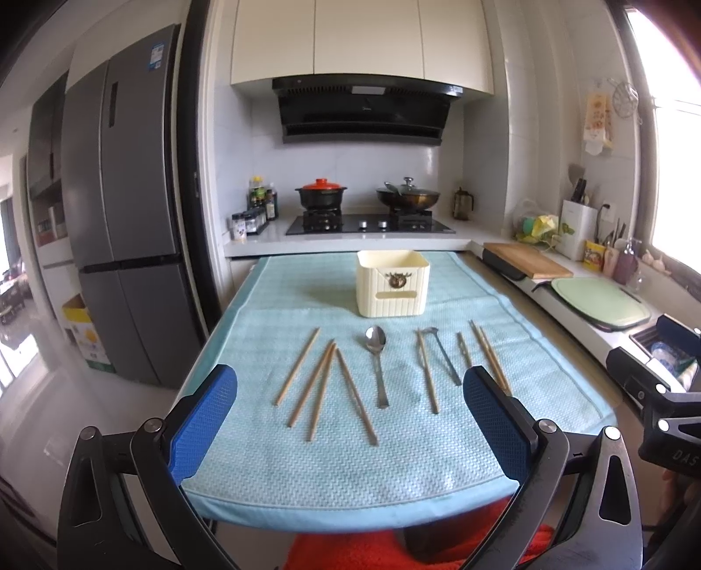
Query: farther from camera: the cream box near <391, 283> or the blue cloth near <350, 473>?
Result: cream box
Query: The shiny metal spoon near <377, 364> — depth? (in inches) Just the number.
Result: 19.3
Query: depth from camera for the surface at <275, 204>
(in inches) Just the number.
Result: 57.8
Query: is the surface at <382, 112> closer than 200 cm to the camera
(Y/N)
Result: Y
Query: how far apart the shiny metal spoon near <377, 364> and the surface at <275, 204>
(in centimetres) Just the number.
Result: 125.5
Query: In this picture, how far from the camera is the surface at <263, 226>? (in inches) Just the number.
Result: 49.9
